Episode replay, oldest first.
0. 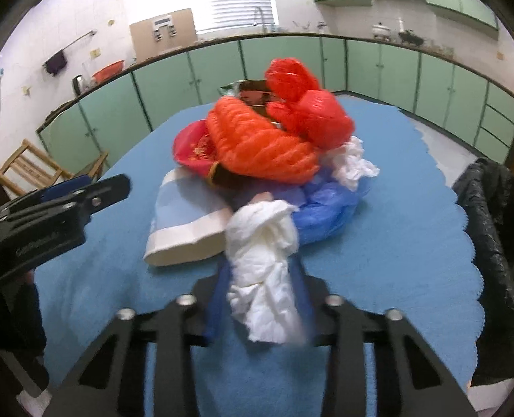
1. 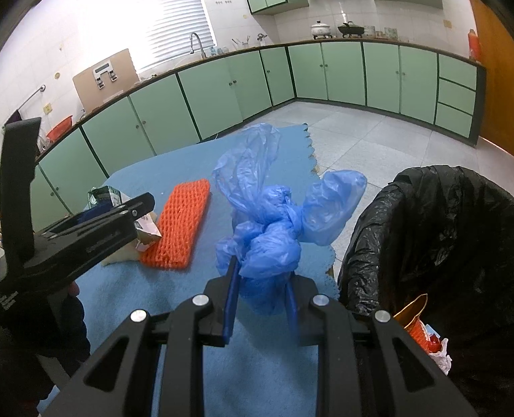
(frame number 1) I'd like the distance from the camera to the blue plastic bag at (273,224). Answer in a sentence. Seen from the camera, the blue plastic bag at (273,224) lies at a depth of 0.108 meters.
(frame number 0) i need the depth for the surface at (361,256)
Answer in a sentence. The surface at (361,256) is at a depth of 0.139 meters.
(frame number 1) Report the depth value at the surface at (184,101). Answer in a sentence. The estimated depth of the surface at (184,101) from the camera is 1.421 meters.
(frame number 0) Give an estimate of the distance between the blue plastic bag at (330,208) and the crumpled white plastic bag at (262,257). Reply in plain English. Straight-line distance, the blue plastic bag at (330,208) to the crumpled white plastic bag at (262,257): 0.061 meters.
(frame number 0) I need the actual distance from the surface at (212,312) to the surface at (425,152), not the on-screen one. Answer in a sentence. From the surface at (212,312) to the surface at (425,152) it is 0.325 meters.
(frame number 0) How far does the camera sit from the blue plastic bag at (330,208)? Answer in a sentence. Seen from the camera, the blue plastic bag at (330,208) lies at a depth of 0.134 meters.
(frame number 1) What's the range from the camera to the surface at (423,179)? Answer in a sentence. The surface at (423,179) sits 0.179 meters from the camera.
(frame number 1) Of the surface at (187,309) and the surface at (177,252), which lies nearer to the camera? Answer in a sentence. Weighing the surface at (187,309) against the surface at (177,252) for camera distance, the nearer is the surface at (187,309).
